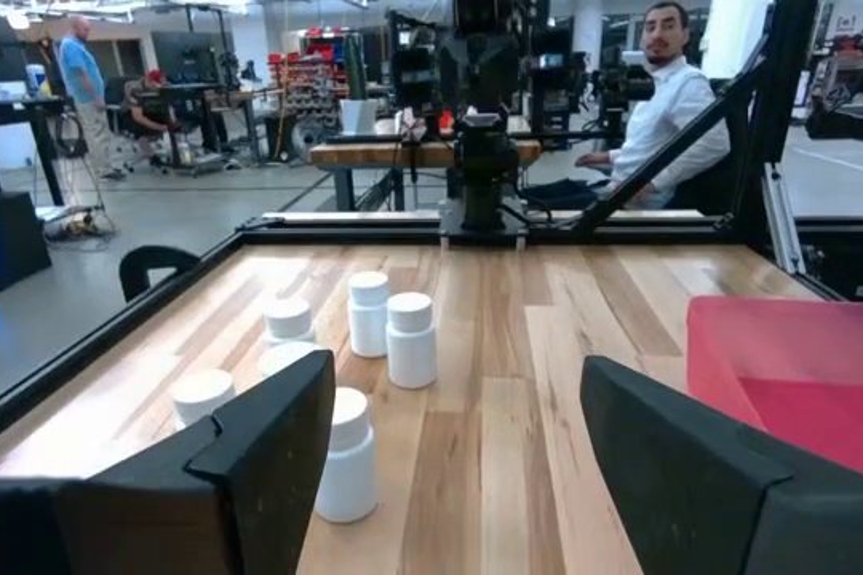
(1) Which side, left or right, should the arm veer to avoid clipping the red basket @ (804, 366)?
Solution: Left
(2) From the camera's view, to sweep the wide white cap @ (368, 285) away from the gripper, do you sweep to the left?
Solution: Yes
